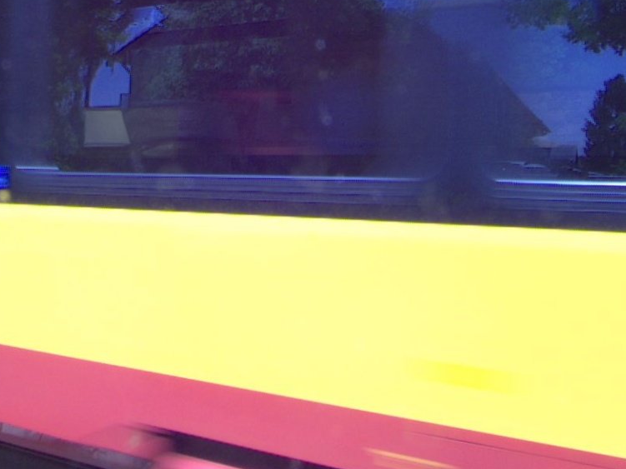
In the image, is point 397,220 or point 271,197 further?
point 271,197

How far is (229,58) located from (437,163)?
3390mm

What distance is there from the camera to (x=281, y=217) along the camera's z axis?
226 cm

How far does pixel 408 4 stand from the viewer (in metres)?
2.10

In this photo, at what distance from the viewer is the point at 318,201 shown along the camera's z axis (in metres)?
2.26

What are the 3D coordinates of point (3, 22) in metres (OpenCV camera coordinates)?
(-1.35, -0.89, 3.43)

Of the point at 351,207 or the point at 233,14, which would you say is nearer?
the point at 351,207

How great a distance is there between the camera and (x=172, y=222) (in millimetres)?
2524

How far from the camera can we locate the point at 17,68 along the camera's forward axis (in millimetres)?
3588

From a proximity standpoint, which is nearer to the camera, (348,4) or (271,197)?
(348,4)

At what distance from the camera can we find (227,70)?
513 cm

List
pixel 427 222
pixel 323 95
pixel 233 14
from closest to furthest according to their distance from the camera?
pixel 427 222 → pixel 323 95 → pixel 233 14

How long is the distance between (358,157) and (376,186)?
0.10 m

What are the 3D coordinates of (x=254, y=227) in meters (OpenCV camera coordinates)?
(-0.17, -0.02, 2.41)

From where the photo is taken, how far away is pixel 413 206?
7.07 feet

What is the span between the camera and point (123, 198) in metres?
2.62

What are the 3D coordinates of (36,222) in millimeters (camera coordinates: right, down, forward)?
(-973, -42, 2829)

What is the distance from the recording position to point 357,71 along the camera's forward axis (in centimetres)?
228

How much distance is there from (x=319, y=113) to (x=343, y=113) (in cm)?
8

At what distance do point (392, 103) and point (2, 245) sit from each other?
5.05 ft

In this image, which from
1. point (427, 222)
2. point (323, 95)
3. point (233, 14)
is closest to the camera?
point (427, 222)

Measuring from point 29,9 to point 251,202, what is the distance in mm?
1900

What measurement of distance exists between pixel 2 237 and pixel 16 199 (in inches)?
6.5
